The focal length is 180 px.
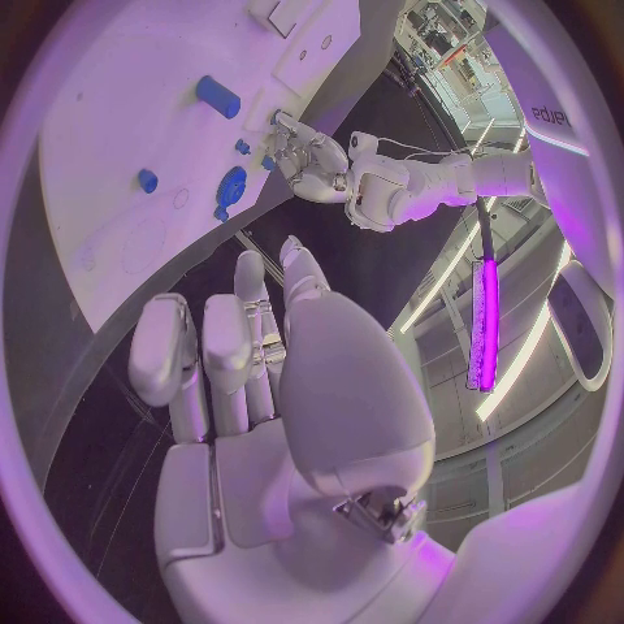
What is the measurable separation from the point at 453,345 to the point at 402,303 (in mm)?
2063

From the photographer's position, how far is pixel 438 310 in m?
2.74

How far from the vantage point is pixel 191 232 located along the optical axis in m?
0.24

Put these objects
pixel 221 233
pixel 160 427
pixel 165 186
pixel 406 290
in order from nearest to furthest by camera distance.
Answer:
pixel 165 186 < pixel 221 233 < pixel 160 427 < pixel 406 290

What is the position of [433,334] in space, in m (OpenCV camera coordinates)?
(2.453, 0.357, 2.842)

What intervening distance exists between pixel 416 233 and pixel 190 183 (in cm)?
147.3

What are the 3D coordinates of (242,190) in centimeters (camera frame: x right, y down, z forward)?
(-11.0, -16.8, 26.7)

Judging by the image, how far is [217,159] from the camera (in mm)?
184

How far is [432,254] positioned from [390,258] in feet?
1.33

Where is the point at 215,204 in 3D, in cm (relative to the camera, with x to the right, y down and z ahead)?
(-15.6, -14.7, 25.8)

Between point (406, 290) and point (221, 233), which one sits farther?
point (406, 290)

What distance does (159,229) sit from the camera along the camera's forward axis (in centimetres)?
16.2

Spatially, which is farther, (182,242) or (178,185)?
(182,242)

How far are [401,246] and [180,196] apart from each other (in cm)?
141.1

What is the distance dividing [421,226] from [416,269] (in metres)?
0.29

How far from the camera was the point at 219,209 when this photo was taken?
0.854ft

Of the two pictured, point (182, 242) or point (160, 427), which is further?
point (160, 427)

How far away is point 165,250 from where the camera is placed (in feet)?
0.65

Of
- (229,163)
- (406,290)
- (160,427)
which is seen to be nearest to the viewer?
(229,163)

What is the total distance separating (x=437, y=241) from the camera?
1180 millimetres

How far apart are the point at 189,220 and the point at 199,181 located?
5.5cm

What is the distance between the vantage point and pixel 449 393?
7.934 ft

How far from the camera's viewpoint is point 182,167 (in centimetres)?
13.7
